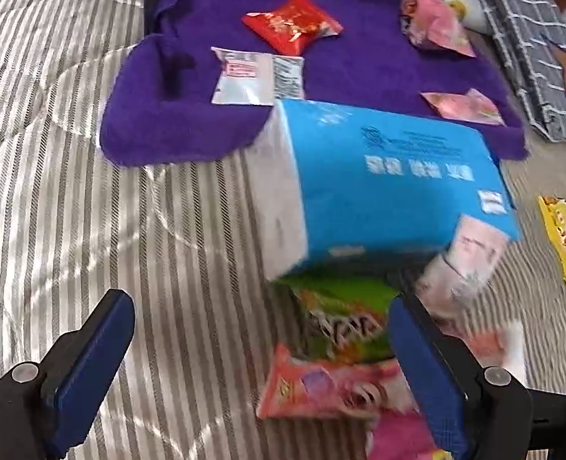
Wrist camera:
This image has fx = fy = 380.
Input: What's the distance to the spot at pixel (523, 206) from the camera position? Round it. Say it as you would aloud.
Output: thirty-two centimetres
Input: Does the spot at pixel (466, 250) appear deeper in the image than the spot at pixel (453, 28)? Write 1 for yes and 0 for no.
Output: 0
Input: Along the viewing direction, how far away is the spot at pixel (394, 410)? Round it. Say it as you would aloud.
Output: fourteen centimetres
